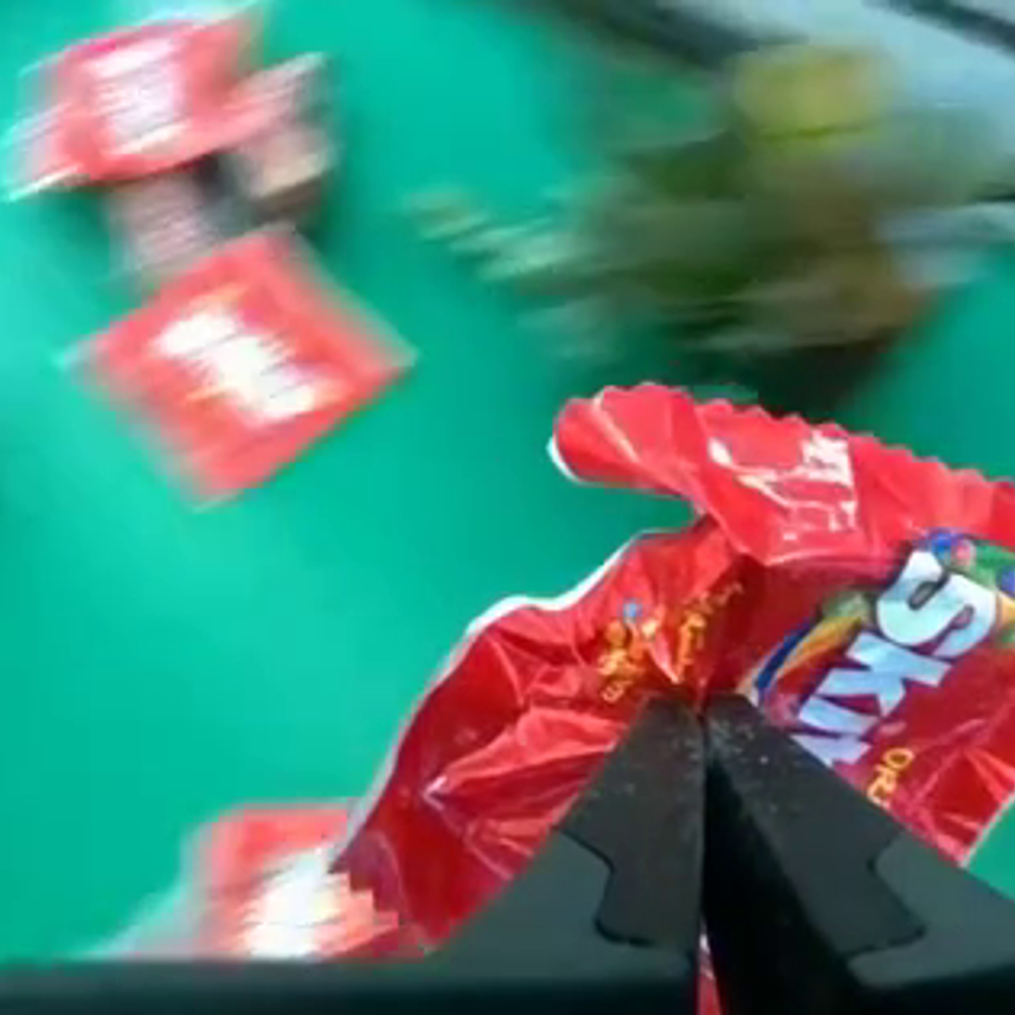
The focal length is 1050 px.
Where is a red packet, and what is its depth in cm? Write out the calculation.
Pixel: (242, 358)
Edge pixels: (155, 430), (332, 292)
Apparent size = √((332 − 155)² + (430 − 292)²) = 224 px
Actual size ≈ 7.9 cm
Distance from the camera = focal length × actual size / apparent size = 1050 × 7.9 / 224 = 37.0 cm
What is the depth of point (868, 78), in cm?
28.5
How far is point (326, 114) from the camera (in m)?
0.42
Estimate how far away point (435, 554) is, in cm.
32.5
